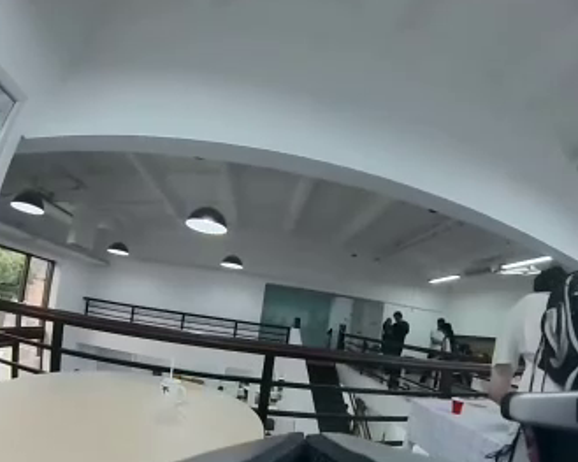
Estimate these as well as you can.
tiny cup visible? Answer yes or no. Yes.
